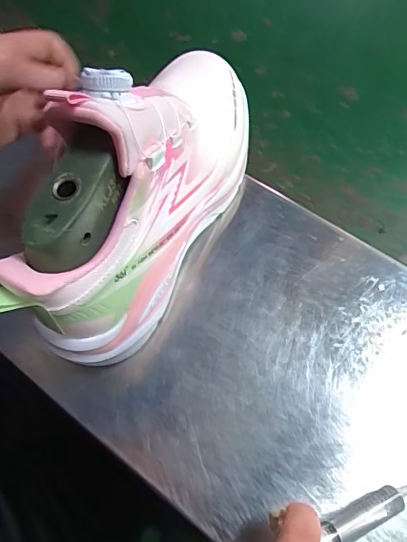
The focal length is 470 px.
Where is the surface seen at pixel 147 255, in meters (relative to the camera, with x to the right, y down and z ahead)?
(-0.036, -0.010, 0.307)

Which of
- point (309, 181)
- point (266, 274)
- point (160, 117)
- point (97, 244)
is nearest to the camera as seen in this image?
point (97, 244)

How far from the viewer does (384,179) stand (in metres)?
0.420

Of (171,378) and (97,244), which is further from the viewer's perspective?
(171,378)

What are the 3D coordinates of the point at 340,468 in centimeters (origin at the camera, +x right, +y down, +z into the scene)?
(8.8, 12.7, 29.8)

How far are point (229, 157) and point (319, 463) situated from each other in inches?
9.04

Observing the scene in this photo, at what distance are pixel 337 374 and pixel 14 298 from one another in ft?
0.707

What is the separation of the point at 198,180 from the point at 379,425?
0.209 m

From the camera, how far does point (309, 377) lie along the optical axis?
1.071 ft

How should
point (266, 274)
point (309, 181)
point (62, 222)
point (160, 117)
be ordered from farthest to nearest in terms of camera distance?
point (309, 181) > point (266, 274) > point (160, 117) > point (62, 222)

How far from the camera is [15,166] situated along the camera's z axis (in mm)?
433

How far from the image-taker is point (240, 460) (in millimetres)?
307

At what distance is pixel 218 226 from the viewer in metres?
0.395

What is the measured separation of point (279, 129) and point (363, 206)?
112mm

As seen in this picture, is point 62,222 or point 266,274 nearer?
point 62,222

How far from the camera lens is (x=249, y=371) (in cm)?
33.0

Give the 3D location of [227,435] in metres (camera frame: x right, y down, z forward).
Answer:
(0.016, 0.111, 0.314)

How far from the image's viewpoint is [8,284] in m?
0.244

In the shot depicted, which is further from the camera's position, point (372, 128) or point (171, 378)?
point (372, 128)

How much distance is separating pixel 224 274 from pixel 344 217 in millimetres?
122

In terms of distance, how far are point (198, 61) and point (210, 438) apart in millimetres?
298

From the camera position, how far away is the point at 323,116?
0.447 m

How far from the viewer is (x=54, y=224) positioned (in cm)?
24.8
